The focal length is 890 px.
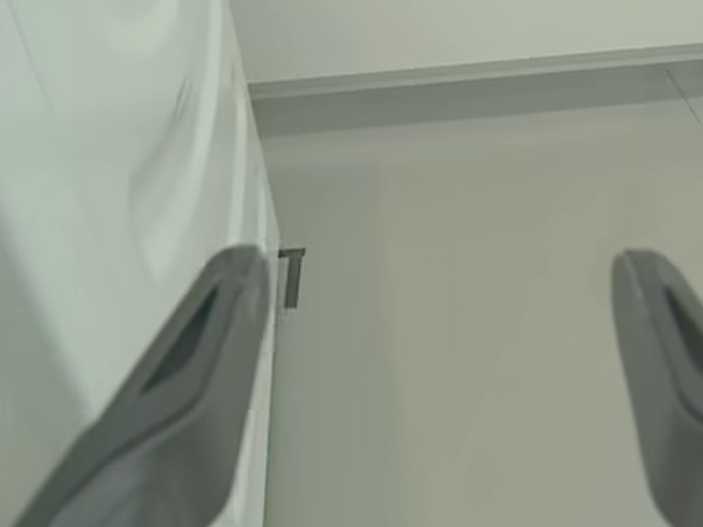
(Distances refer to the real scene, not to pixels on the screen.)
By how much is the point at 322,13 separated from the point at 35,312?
28.08 inches

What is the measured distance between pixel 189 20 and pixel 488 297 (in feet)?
1.187

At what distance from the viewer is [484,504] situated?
60.1 centimetres

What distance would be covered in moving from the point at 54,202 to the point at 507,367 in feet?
1.554

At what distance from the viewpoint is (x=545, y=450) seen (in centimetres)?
63.2

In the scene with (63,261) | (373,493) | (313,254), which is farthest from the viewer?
(313,254)

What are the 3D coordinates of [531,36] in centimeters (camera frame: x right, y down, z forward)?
(19.8, -24.9, 96.5)

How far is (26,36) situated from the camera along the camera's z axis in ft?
0.960

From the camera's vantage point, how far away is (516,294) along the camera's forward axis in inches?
30.67

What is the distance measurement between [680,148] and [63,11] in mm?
770

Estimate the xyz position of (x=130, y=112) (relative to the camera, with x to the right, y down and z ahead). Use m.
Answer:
(-0.101, -0.068, 0.410)

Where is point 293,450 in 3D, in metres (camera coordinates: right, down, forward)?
(-0.043, 0.141, 0.659)

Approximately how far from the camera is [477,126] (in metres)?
1.037

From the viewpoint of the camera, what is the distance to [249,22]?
94.2 cm

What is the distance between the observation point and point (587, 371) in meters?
0.691

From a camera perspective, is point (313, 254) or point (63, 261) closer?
point (63, 261)

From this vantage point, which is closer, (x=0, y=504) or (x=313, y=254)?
(x=0, y=504)

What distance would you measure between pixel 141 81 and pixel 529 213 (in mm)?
533

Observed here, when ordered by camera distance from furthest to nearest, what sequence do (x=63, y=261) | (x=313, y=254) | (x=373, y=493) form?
(x=313, y=254) > (x=373, y=493) > (x=63, y=261)

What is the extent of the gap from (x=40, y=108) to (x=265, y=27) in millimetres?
680

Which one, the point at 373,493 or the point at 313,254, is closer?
the point at 373,493

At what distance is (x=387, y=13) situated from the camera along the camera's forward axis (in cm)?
94.3

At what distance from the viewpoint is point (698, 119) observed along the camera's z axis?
0.995 meters
